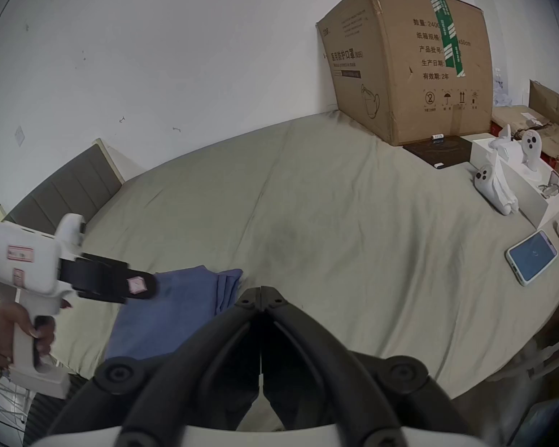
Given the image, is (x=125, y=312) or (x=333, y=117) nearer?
(x=125, y=312)

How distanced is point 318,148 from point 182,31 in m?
0.95

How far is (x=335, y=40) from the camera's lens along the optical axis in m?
0.61

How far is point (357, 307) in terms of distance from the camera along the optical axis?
0.25 meters

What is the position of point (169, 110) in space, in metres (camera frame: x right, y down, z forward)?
(-0.619, -0.639, 0.929)

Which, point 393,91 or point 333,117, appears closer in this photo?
point 393,91

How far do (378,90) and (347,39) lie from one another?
257mm

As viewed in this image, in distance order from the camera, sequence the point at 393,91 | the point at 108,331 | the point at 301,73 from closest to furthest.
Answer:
the point at 108,331 < the point at 393,91 < the point at 301,73

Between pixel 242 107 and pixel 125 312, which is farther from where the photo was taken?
pixel 242 107

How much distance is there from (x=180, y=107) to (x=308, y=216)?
1.02m

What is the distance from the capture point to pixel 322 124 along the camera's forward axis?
83.6 cm

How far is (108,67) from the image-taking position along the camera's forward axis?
0.67 meters

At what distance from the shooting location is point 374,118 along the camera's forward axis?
0.61 m

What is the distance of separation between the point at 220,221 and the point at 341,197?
280 mm

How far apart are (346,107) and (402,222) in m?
0.77

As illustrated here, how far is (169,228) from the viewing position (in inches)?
19.96

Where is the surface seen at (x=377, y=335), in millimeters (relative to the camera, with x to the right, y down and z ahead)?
(123, 139, 214)

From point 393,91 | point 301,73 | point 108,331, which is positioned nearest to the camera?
point 108,331

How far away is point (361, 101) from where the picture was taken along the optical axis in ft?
2.16

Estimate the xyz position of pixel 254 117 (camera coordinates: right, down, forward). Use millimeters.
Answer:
(-126, -582, 1014)

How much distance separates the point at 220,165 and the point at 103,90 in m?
1.02

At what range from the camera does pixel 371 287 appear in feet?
0.87

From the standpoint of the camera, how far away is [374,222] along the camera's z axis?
0.35 m
